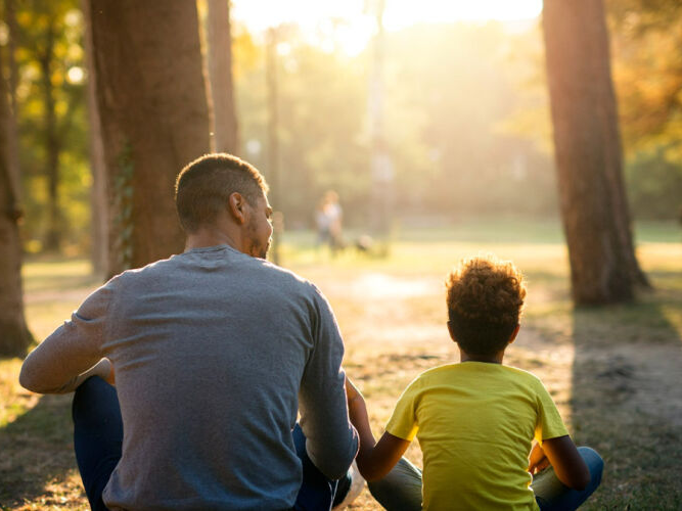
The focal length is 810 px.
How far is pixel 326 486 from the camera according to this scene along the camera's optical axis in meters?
2.73

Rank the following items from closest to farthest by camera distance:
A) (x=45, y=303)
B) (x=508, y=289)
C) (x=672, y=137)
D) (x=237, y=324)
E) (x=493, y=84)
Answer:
(x=237, y=324) < (x=508, y=289) < (x=45, y=303) < (x=672, y=137) < (x=493, y=84)

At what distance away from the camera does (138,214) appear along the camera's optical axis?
16.6 feet

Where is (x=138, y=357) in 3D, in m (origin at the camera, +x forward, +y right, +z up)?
(2.30, -0.57, -0.29)

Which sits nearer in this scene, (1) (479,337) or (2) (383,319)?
(1) (479,337)

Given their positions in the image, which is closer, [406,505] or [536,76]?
[406,505]

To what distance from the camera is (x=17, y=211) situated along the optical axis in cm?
810

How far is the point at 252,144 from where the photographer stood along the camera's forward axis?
35.5 meters

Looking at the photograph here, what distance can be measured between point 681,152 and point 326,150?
30706mm

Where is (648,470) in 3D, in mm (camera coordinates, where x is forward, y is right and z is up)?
(4534, 1717, -1201)

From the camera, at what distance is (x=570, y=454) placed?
8.96 ft

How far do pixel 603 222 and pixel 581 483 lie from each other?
8.62 m

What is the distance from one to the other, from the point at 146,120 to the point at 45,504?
7.41 ft

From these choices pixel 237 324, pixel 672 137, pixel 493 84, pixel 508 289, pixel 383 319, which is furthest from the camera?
pixel 493 84

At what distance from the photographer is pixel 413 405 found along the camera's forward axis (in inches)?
108

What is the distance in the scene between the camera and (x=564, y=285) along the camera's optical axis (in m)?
14.6

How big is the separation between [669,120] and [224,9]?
12.9 m

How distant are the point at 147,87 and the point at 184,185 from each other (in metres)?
2.51

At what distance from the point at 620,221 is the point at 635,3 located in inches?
396

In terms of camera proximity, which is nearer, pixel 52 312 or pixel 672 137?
pixel 52 312

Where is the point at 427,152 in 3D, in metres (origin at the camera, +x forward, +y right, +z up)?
(56.76, 6.08, 7.19)

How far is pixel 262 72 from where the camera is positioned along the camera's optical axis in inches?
2195

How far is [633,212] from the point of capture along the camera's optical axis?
161 ft
